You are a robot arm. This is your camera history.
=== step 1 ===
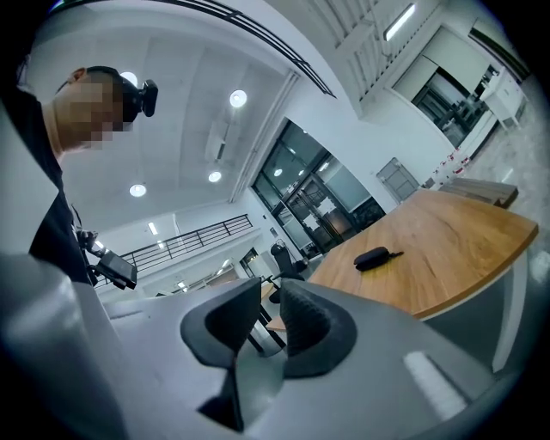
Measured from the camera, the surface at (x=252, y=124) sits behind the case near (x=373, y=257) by 3.3 m.
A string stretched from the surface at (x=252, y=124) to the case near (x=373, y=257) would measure 4.7 m.
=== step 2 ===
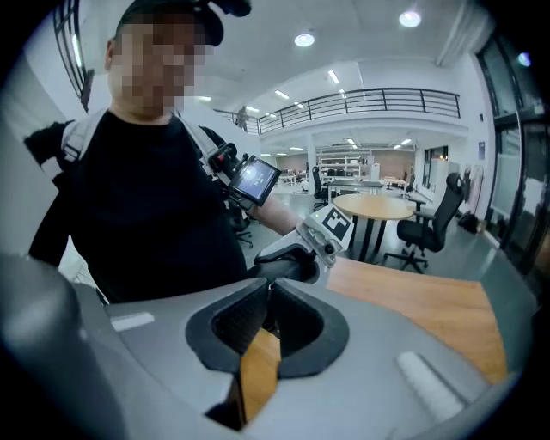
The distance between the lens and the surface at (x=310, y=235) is 0.2 m.
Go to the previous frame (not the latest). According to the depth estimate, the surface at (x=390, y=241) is 0.5 m from the camera.
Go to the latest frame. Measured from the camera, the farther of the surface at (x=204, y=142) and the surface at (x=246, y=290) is the surface at (x=204, y=142).
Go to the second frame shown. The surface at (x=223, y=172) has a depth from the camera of 0.3 m.
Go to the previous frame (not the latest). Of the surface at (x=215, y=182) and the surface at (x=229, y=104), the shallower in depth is the surface at (x=229, y=104).
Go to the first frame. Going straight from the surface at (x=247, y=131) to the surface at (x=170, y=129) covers 2.4 m.
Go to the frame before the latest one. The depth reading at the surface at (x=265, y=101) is 3.2 m.
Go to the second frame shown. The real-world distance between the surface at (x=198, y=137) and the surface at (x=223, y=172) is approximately 0.1 m.
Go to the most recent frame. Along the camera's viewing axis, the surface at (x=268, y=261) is 0.2 m out.
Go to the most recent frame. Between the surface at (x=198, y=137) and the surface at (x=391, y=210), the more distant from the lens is the surface at (x=391, y=210).
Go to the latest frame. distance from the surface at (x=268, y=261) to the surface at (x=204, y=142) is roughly 0.3 m
